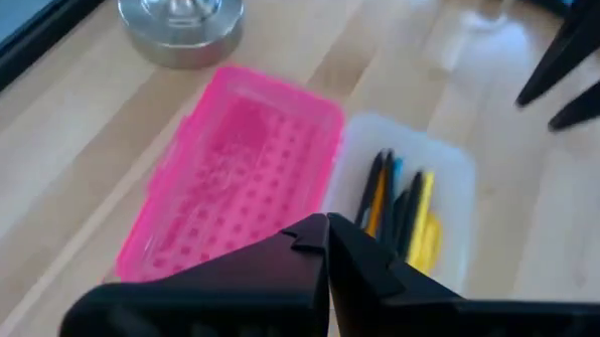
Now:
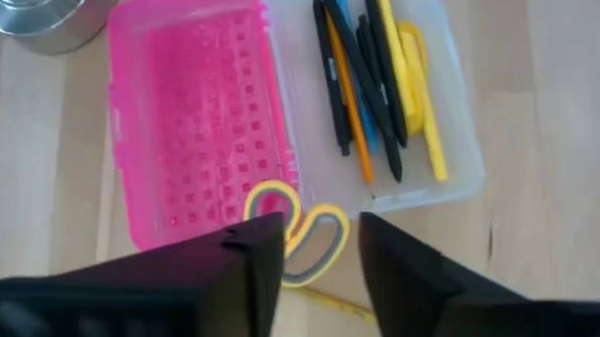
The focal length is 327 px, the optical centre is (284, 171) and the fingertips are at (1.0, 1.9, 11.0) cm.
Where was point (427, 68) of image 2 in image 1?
[434, 261]
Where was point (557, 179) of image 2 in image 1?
out of view
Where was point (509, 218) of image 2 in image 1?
out of view
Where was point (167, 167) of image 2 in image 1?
[184, 208]
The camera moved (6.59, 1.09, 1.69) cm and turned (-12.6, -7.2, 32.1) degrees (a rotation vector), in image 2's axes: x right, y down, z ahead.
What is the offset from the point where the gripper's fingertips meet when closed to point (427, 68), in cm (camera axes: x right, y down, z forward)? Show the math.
Same point in image 1: (434, 261)
Lens distortion: small
Without the rotation = (434, 261) rotated by (12.6, 7.2, -32.1) degrees = (491, 84)
Shift in x = 491 - 427 = 64 px
Pixels from centre = 491 - 284 = 207 px
Depth = (focal length * move right - pixels from centre * move ahead) / shift = (327 * 6.59 - 207 * 1.69) / 64 = (2154.93 - 349.83) / 64 = 1805.1 / 64 = 28.2 cm
Right of the camera = (x - centre x) * depth / focal length = (427 - 284) * 28.2 / 327 = 12.3 cm
Down from the camera = (y - centre y) * depth / focal length = (68 - 171) * 28.2 / 327 = -8.9 cm
From the fingertips = (right, down, depth) - fingertips = (12.3, -8.9, 28.2) - (1.0, 1.9, 11.0) = (11.3, -10.8, 17.2) cm
Would closing now pinch that exact spot? no
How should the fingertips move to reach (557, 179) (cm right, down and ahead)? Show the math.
Same point in image 1: out of view, so can't triangulate
Estimated depth: about 25.2 cm
Right of the camera: about 21.3 cm
Down from the camera: about 0.6 cm
From the fingertips = (right, down, depth) - fingertips = (21.3, 0.6, 25.2) - (1.0, 1.9, 11.0) = (20.3, -1.3, 14.2) cm
Would closing now pinch that exact spot? no
